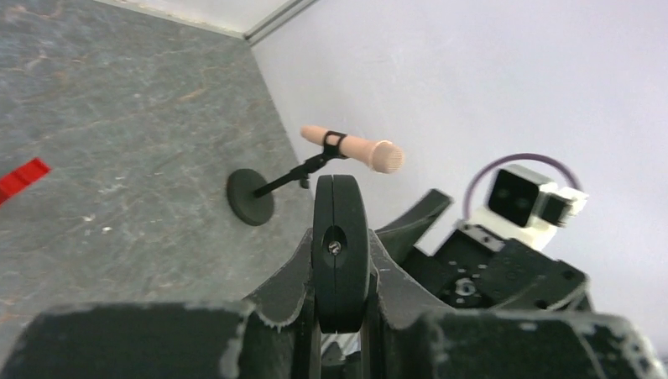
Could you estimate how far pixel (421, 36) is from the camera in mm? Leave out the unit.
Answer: 775
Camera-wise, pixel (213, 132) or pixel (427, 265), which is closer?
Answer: pixel (427, 265)
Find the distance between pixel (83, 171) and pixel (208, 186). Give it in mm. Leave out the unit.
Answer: 197
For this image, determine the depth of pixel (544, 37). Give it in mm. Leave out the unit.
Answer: 679
